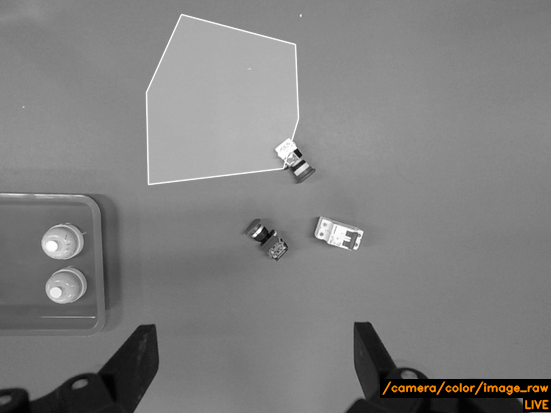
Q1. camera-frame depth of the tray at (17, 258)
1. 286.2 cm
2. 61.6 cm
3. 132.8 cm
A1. 2

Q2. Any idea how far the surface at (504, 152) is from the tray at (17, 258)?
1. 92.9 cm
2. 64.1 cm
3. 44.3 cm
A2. 1

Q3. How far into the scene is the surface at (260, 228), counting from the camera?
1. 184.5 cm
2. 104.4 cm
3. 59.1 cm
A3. 3

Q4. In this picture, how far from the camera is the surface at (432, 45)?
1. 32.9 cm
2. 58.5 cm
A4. 2

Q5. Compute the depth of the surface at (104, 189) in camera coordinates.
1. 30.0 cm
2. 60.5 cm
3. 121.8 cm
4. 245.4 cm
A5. 2

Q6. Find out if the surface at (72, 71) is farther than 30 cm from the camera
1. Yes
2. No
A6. 1

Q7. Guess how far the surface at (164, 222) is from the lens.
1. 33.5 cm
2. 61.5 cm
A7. 2

